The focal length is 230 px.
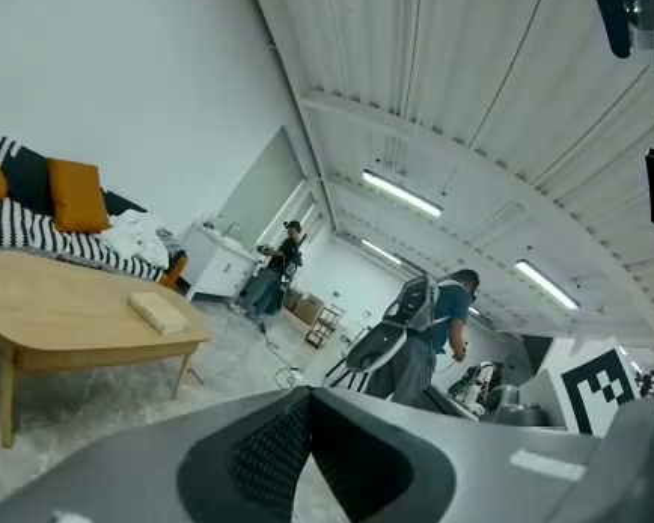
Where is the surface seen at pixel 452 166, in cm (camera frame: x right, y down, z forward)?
(143.8, -108.9, 237.7)

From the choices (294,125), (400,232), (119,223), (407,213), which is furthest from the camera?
(400,232)

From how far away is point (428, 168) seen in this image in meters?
2.645

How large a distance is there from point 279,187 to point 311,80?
1.698 metres

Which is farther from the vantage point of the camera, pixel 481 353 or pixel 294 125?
pixel 481 353

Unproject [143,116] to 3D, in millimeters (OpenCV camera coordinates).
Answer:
(-1326, -1103, 1248)

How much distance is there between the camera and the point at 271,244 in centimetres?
408.0

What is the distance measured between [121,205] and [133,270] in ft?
2.071

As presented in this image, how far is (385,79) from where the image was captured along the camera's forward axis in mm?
1850

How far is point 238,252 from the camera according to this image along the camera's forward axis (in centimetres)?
246.1

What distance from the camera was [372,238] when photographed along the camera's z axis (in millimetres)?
5162

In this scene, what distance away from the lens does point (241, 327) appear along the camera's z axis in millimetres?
2536

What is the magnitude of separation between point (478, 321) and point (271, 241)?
513.1cm

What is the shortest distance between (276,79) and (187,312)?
2.583 metres

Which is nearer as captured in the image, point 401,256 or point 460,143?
point 460,143

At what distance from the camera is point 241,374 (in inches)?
62.89

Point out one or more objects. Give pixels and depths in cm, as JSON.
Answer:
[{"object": "book", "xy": [165, 312], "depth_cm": 76.8}]

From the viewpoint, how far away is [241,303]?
2963 mm
